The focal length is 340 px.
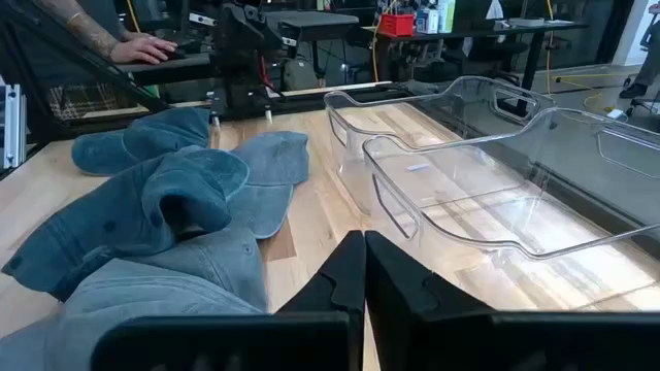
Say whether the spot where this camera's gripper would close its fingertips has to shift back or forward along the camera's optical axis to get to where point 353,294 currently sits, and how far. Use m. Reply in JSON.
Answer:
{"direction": "back", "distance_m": 0.045}

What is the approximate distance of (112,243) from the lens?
0.257m

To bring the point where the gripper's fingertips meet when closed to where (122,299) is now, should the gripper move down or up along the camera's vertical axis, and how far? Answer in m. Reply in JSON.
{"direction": "down", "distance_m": 0.047}

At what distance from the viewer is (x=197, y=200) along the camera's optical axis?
263 mm

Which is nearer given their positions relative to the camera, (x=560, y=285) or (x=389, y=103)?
(x=560, y=285)

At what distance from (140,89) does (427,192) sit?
0.571 m

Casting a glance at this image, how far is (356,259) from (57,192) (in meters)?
0.558

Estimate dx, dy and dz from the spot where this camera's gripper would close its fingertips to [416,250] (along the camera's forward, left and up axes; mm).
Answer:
(226, -69, -47)

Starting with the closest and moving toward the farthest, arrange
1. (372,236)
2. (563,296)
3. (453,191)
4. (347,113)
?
(372,236) < (563,296) < (453,191) < (347,113)

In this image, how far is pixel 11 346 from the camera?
9.05 inches

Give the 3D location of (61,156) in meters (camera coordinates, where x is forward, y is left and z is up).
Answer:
(0.577, 0.480, 0.051)

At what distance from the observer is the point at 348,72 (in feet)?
11.045

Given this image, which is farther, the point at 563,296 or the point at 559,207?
the point at 559,207

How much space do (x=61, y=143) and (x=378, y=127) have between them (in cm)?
60.5

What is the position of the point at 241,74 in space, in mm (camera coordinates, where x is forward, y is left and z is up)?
(669, 190, 222)

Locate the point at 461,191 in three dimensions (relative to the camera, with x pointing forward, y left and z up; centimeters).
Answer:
(42.9, -16.1, -0.8)

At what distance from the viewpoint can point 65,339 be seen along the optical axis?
169mm

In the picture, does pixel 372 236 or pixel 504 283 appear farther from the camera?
pixel 504 283

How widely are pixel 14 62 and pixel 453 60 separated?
3.811m

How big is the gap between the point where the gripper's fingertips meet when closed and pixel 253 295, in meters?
0.184

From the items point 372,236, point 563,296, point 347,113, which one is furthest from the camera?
point 347,113

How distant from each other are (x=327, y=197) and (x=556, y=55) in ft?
14.689

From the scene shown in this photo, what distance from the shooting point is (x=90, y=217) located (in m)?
0.257

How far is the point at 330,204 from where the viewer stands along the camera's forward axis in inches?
16.27

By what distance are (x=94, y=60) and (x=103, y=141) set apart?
8.81 inches

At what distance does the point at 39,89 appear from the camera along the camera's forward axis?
606 millimetres

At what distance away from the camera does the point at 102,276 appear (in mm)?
210
